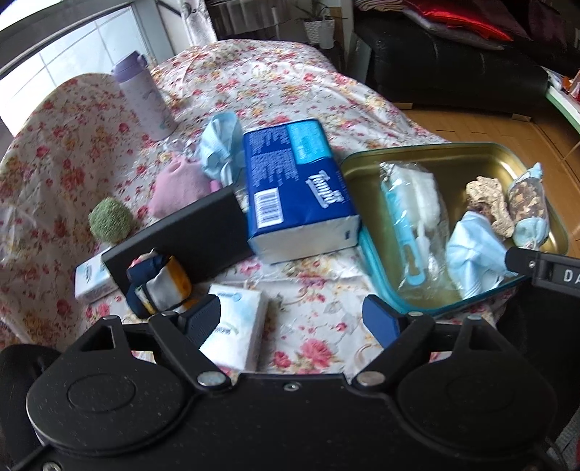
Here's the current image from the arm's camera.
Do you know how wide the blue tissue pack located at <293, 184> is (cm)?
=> 9.2
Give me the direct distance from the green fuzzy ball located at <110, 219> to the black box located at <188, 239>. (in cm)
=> 14.6
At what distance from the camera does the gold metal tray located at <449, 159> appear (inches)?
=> 13.3
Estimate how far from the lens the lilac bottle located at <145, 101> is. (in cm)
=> 40.0
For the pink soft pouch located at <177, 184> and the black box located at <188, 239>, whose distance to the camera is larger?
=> pink soft pouch
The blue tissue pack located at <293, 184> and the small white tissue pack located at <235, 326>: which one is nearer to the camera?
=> small white tissue pack
